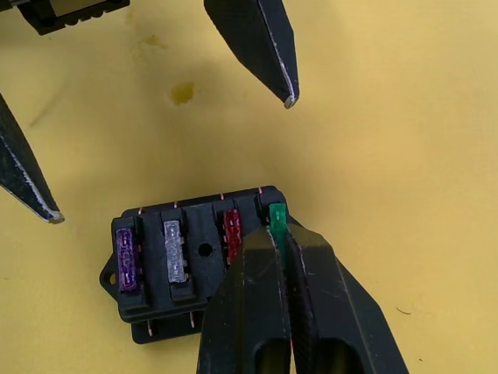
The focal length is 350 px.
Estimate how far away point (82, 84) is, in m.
0.159
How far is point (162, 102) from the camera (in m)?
0.158
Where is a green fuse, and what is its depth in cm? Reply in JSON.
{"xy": [277, 210], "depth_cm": 11.1}
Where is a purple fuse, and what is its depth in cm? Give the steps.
Position in the image: (128, 253)
Edge pixels: (125, 228), (130, 290)
Apparent span = sqrt((130 - 125)^2 + (290 - 228)^2) = 62 px
True span ≈ 2.1 cm
Distance from the camera = focal length * true span / apparent span = 350 * 2.1 / 62 = 11.9 cm
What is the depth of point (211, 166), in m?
0.149
